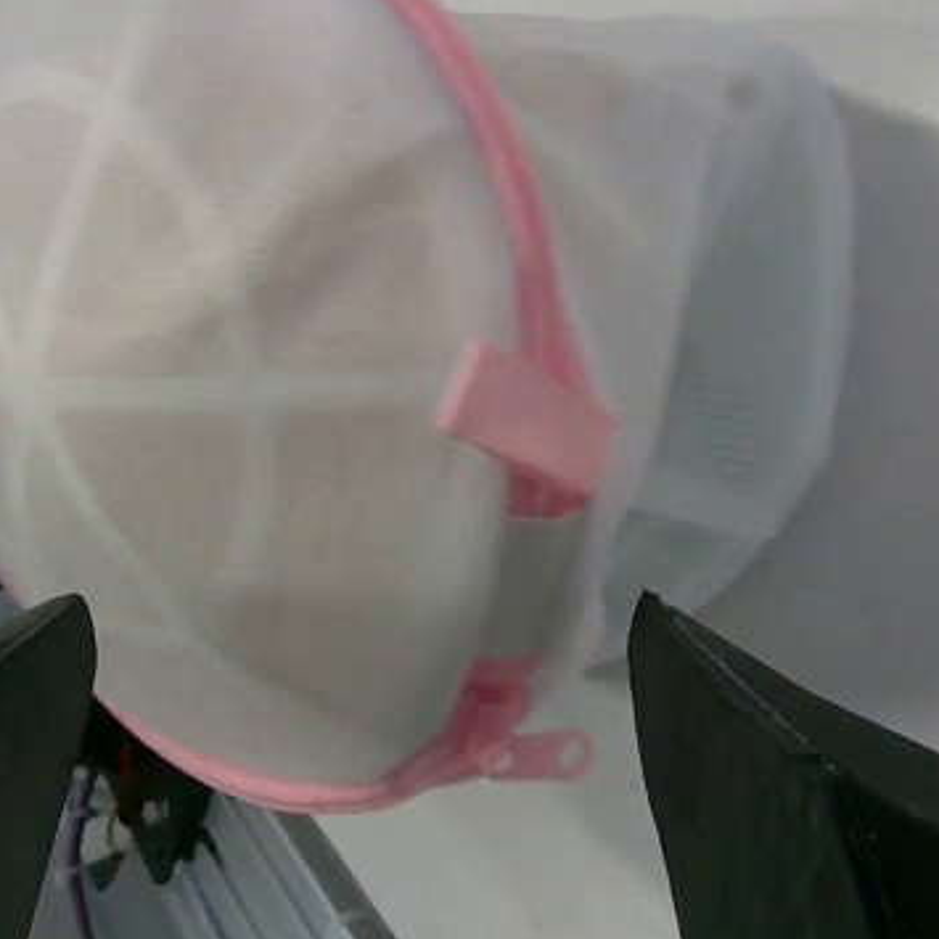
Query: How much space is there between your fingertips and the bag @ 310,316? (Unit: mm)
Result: approximately 47 mm
